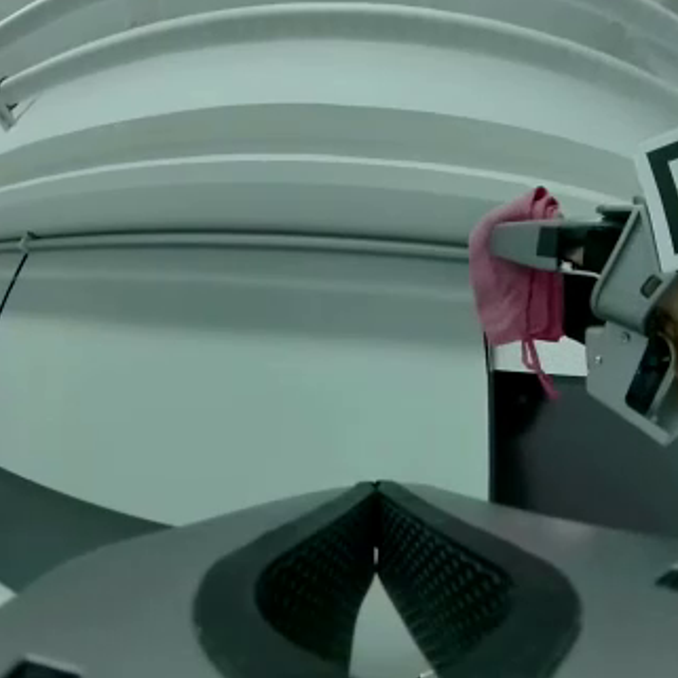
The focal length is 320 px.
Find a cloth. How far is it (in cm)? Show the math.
Location: (520, 303)
Edge pixels: (474, 295), (563, 293)
Apparent size = sqrt((563 - 474)^2 + (295 - 293)^2) = 89 px
True size ≈ 7.0 cm
Distance = focal length * true size / apparent size = 320 * 7.0 / 89 = 25.2 cm
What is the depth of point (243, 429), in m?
0.742
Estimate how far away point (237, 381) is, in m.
0.786
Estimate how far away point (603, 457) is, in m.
0.225
